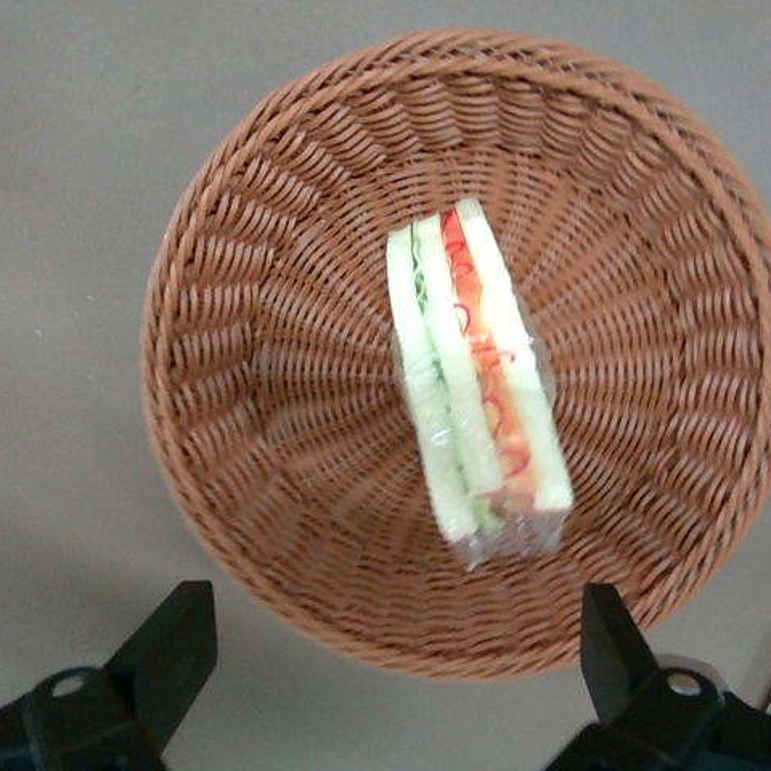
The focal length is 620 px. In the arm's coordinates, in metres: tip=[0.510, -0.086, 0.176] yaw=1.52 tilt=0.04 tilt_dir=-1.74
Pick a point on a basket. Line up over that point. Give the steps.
Basket: pixel (635, 233)
Going straight down, the gripper lands at: (438, 437)
Offset right in the picture ≈ 0.098 m
Offset up in the picture ≈ 0.105 m
Picture right, in the arm's axes = (cos(yaw), sin(yaw)) = (cos(1.52), sin(1.52)) = (0.051, 0.999)
Picture up, in the arm's axes = (-sin(yaw), cos(yaw)) = (-0.999, 0.051)
Move = offset right × picture right + offset up × picture up = 0.098 × (0.051, 0.999) + 0.105 × (-0.999, 0.051) = (-0.100, 0.103) m
New position = tip + move = (0.510, -0.086) + (-0.100, 0.103) = (0.410, 0.017) m
Distance to move = √((-0.100)² + 0.103²) = 0.144 m
Lined up before moving (within 0.02 m)? 0.144 ≥ 0.02, so no
